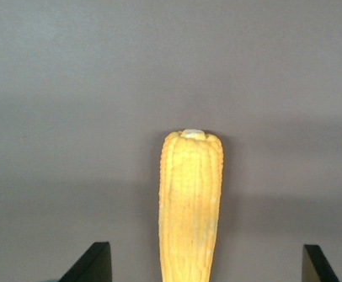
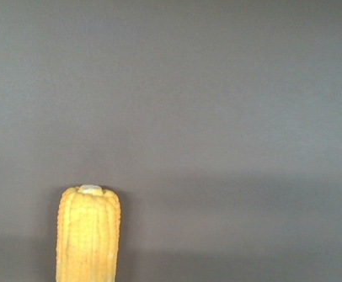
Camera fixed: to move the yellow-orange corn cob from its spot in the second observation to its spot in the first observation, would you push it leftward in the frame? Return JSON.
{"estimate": "no"}
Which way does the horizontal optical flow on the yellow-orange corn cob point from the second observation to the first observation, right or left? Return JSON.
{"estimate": "right"}
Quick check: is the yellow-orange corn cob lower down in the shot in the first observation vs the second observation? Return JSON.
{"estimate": "no"}
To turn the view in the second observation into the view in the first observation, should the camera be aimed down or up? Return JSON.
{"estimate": "down"}
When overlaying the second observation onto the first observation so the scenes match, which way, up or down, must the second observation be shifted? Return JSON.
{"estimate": "up"}
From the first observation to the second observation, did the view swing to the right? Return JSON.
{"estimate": "yes"}
